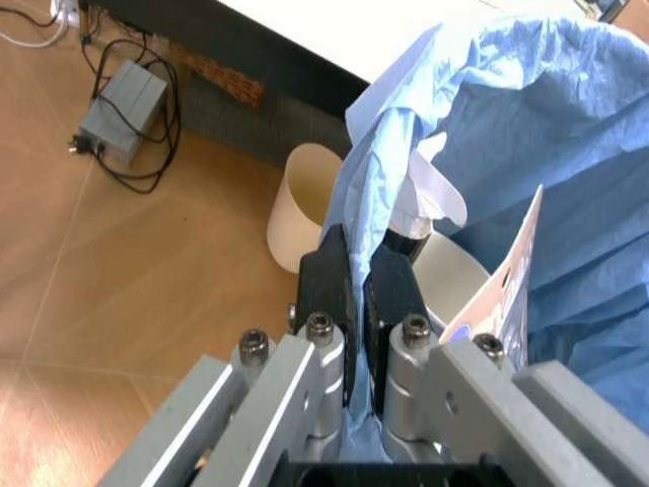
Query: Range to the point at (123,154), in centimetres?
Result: 90.5
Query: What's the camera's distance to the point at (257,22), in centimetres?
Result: 19.8
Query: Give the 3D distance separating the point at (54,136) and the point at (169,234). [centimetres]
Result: 35.4
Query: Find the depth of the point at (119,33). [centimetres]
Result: 106.9
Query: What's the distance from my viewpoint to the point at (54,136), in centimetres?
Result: 87.2
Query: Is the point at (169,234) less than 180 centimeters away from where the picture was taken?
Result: Yes.
